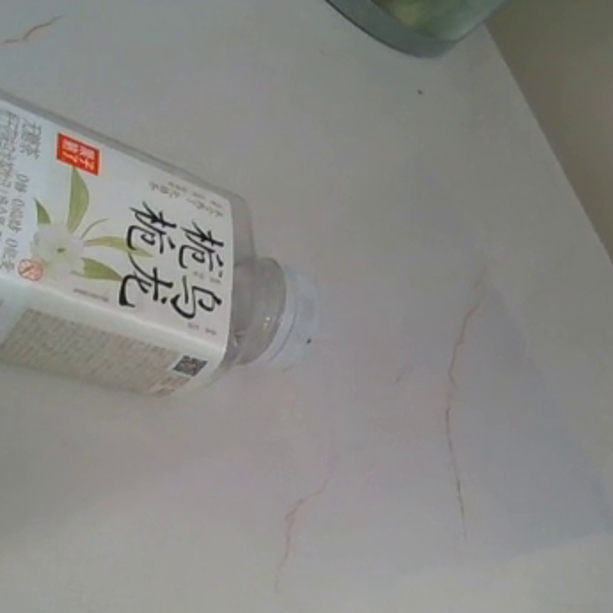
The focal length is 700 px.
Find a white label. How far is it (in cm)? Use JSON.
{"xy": [91, 274], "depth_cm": 19.3}
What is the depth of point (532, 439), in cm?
38.8
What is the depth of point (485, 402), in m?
0.372
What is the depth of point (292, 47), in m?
0.380
